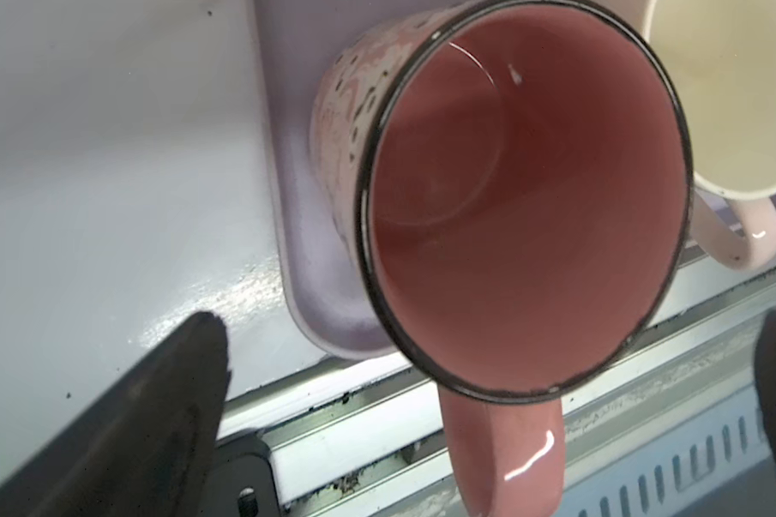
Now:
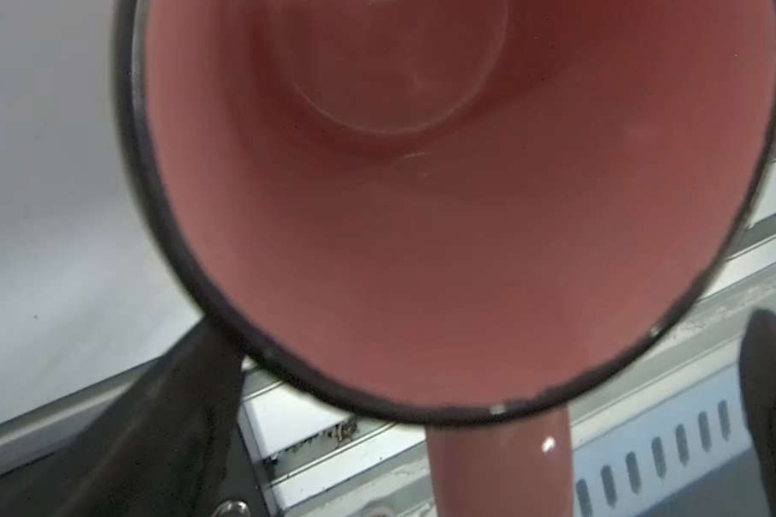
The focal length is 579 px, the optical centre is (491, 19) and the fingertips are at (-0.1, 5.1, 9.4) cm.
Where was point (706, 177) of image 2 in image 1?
[646, 258]
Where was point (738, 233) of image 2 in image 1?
[662, 296]
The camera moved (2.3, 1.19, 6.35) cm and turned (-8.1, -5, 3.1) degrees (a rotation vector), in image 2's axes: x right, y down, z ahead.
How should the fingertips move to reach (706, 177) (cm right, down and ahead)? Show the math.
Match in image 1: (646, 258)
Lens distortion: small, but non-square pixels can throw off triangulation
Estimated depth: about 8.6 cm
Right of the camera = (x - centre x) * depth / focal length = (706 - 491) * 8.6 / 579 = 3.2 cm
Down from the camera = (y - centre y) * depth / focal length = (177 - 19) * 8.6 / 579 = 2.3 cm
Offset = (right, down, depth) - fingertips = (3.2, 2.3, 8.6) - (-0.1, 5.1, 9.4) = (3.3, -2.8, -0.8) cm
Would the fingertips close on that exact spot? no
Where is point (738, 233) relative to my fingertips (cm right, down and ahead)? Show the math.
Match in image 1: (662, 296)
Lens distortion: small, but non-square pixels can throw off triangulation
Estimated depth: about 7.9 cm
Right of the camera: about 3.4 cm
Down from the camera: about 2.7 cm
Offset = (right, down, depth) - fingertips = (3.4, 2.7, 7.9) - (-0.1, 5.1, 9.4) = (3.5, -2.4, -1.5) cm
Would the fingertips close on that exact spot? no
